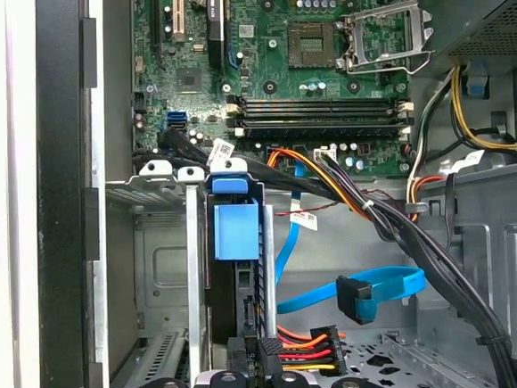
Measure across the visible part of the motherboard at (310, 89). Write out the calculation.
True size ≈ 24.3 cm
Edges: (134, 89), (407, 89)
Size in pixels = 407 − 134 = 273 px
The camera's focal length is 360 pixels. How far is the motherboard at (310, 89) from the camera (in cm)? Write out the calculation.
Distance = focal length × true size ÷ size in pixels = 360 × 24.3 ÷ 273 = 32.0 cm
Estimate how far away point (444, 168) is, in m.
0.326
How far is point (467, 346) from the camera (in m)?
0.253
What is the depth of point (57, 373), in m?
0.146
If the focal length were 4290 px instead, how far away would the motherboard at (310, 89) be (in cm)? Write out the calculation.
Distance = focal length × true size ÷ size in pixels = 4290 × 24.3 ÷ 273 = 381.9 cm
